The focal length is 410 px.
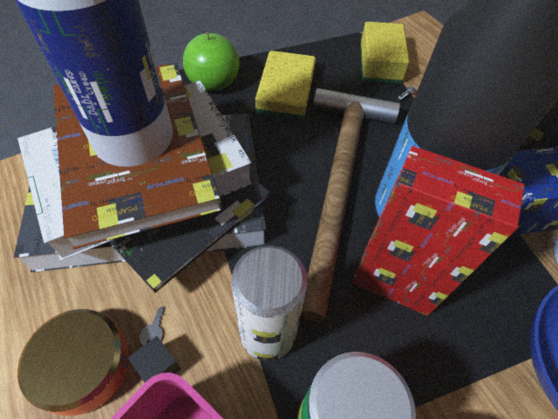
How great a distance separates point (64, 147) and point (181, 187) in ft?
0.41

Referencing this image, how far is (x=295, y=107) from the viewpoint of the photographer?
1.765 ft

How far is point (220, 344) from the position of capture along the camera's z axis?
391mm

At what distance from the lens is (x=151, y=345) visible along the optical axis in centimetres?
36.0

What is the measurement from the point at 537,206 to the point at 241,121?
332 millimetres

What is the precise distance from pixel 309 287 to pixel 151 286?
148 millimetres

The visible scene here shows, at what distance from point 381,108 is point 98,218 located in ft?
1.21

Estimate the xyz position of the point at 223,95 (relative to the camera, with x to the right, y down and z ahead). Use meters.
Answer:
(-0.077, -0.159, 0.574)

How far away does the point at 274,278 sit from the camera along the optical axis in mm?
284

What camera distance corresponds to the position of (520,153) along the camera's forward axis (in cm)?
43.4

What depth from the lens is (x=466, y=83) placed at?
262 millimetres

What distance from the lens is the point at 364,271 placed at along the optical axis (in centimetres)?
39.6

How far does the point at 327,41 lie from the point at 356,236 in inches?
13.76

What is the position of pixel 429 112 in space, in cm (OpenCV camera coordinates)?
(10.9, -7.0, 30.0)

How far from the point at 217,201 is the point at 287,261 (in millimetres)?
105

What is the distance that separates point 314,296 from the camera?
1.286 ft

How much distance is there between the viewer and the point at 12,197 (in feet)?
1.55

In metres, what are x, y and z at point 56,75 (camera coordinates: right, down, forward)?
(-0.164, -0.099, 0.302)
